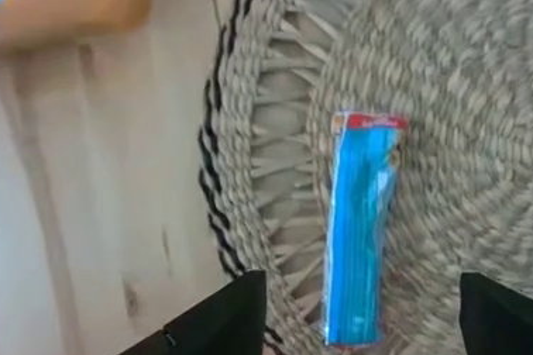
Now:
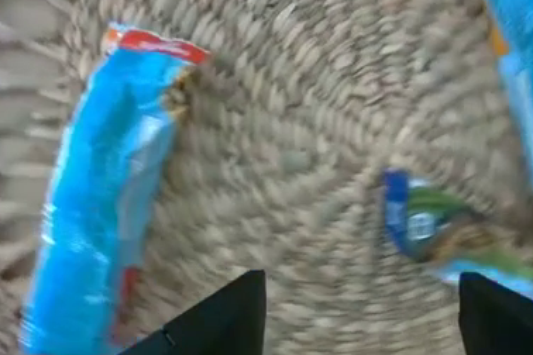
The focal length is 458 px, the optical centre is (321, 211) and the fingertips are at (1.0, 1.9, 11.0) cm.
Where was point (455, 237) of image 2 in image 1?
out of view
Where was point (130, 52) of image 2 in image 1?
[357, 131]
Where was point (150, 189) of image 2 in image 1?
[383, 220]
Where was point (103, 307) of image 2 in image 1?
[372, 306]
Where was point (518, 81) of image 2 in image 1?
out of view
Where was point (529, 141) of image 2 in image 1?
out of view
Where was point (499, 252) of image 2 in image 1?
out of view
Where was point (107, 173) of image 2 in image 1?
[364, 216]
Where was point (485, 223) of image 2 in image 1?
out of view
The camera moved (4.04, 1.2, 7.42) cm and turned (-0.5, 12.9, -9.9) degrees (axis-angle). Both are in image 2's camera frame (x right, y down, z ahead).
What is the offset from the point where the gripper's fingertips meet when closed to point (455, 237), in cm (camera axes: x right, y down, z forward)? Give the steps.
Same point in image 1: out of view, so can't triangulate
Depth by eye ≈ 16.6 cm
Right of the camera = (x - centre x) × depth / focal length = (455 - 321) × 16.6 / 458 = 4.9 cm
Down from the camera = (y - centre y) × depth / focal length = (237 - 211) × 16.6 / 458 = 0.9 cm
Offset = (right, down, depth) - fingertips = (4.9, 0.9, 16.6) - (1.0, 1.9, 11.0) = (3.9, -1.0, 5.6) cm
Is that point where the fingertips would close? no
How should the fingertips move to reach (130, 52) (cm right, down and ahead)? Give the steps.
Same point in image 1: (357, 131)
Lens distortion: small
Corrected for the turn = (357, 131) rotated by (0.5, -12.9, 9.9) degrees = (268, 125)
Shift in x = 268 - 130 = 138 px
Pixels from centre = 268 - 321 = -53 px
Depth = (focal length × move right - pixels from centre × move ahead) / shift = (458 × 4.04 - (-53) × 7.42) / 138 = (1850.32 - (-393.26)) / 138 = 2243.58 / 138 = 16.3 cm
Right of the camera = (x - centre x) × depth / focal length = (130 - 321) × 16.3 / 458 = -6.8 cm
Down from the camera = (y - centre y) × depth / focal length = (52 - 211) × 16.3 / 458 = -5.7 cm
Offset = (right, down, depth) - fingertips = (-6.8, -5.7, 16.3) - (1.0, 1.9, 11.0) = (-7.8, -7.6, 5.3) cm
Is that point where the fingertips would close? no
